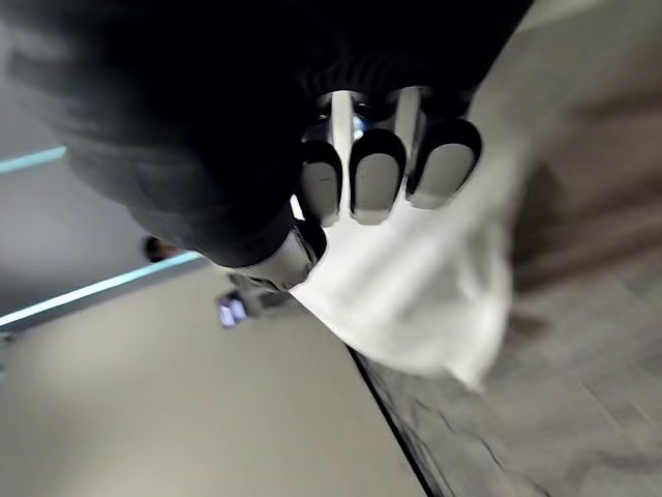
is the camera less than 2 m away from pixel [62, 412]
yes
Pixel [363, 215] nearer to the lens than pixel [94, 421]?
yes
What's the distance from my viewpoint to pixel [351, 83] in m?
0.06 m
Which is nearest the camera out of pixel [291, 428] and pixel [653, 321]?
pixel [653, 321]
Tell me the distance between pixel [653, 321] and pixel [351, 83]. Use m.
0.36 m
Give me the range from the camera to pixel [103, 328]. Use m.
1.67 m
